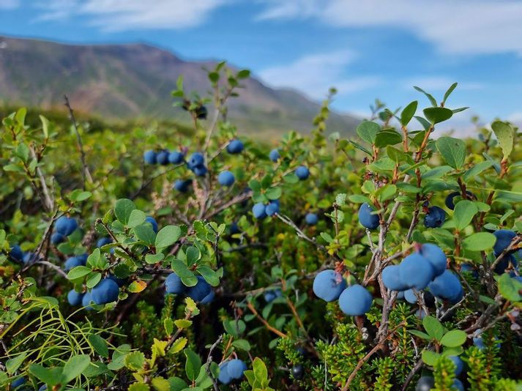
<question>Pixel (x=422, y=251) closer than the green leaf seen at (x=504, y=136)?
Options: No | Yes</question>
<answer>Yes</answer>
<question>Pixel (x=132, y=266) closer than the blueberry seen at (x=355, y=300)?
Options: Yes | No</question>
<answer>No</answer>
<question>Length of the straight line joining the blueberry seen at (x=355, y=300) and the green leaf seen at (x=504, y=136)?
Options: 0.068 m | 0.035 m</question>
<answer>0.068 m</answer>
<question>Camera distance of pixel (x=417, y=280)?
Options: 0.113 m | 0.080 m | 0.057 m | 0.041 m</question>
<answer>0.113 m</answer>
